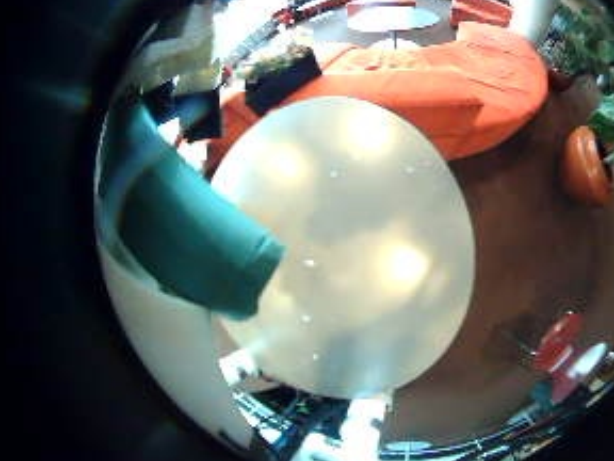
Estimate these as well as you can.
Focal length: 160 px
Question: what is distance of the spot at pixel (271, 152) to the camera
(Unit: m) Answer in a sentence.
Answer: The estimated depth of the spot at pixel (271, 152) from the camera is 0.467 meters.

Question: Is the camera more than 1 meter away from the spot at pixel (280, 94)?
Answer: No

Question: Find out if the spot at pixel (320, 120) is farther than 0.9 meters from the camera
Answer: No

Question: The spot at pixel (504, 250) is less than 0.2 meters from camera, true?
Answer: No

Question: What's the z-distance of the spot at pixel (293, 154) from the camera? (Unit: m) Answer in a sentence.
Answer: Looking through the camera, the spot at pixel (293, 154) is about 0.421 meters away.

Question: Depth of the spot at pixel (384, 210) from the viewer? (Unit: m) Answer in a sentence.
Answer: Relative to the camera, the spot at pixel (384, 210) sits at a depth of 0.286 meters.

